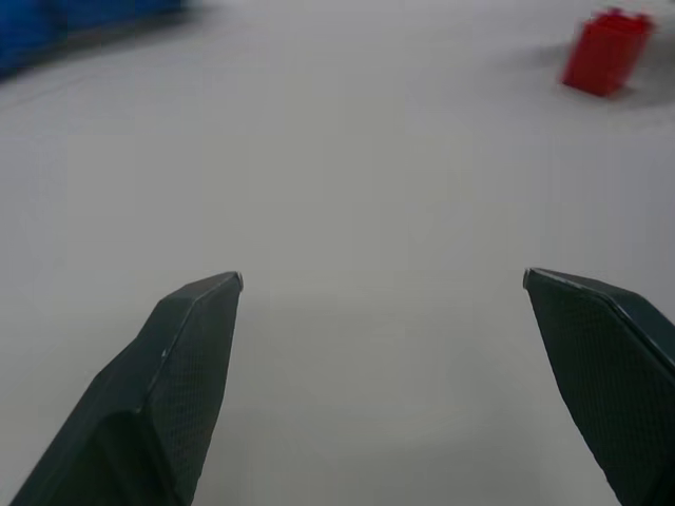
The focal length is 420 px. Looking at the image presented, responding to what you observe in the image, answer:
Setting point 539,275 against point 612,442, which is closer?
point 612,442

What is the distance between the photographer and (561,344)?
0.279 ft

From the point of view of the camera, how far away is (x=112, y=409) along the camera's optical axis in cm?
5.5

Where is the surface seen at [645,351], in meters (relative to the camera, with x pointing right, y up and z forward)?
(0.047, -0.015, 0.063)

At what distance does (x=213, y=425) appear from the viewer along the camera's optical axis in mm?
78

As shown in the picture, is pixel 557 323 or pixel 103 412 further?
pixel 557 323

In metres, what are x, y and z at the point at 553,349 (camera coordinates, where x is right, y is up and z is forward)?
(0.046, -0.020, 0.089)

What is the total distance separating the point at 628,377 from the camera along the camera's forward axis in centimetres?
6.6

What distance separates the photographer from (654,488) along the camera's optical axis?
63 millimetres

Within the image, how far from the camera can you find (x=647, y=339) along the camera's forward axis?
6.3cm

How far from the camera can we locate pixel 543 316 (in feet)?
0.307

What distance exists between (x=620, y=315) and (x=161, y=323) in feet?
0.250

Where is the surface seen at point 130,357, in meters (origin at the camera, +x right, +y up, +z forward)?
(-0.031, -0.016, 0.063)

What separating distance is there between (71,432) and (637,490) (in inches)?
3.28

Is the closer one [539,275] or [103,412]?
[103,412]

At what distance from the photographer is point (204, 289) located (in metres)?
0.081

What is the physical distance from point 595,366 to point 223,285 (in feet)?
0.241

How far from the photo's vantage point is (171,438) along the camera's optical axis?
0.061 meters

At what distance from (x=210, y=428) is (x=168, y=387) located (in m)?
0.019
